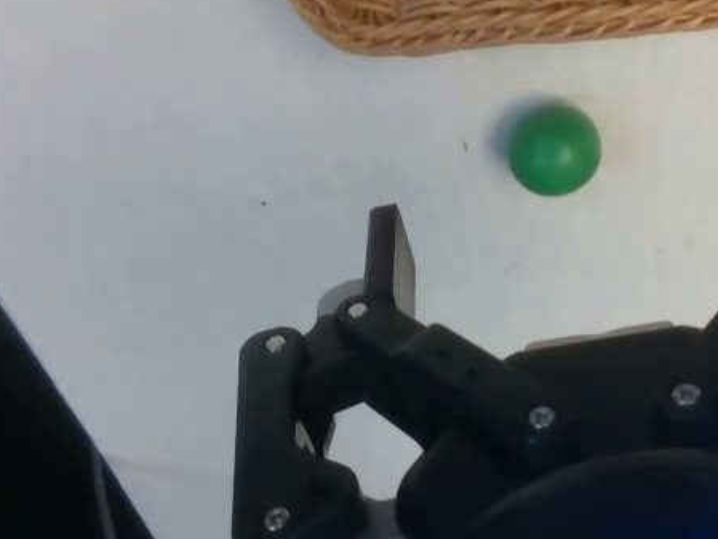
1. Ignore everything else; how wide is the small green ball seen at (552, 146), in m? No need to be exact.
0.04 metres.
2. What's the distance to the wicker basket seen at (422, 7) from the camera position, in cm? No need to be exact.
38 centimetres.
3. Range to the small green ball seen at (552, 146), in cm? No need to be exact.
44 centimetres.
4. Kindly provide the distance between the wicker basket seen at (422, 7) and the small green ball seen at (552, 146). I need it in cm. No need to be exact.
10 centimetres.
